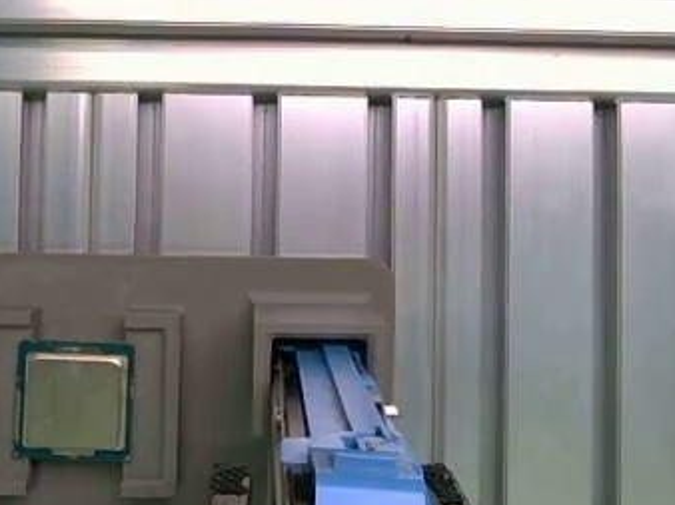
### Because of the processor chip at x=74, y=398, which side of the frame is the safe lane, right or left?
right

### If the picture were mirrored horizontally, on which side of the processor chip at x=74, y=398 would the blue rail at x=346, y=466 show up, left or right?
left

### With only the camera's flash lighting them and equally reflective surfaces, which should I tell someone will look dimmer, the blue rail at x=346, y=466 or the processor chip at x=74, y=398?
the processor chip

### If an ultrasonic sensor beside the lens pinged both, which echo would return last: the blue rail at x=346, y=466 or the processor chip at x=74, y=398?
the processor chip

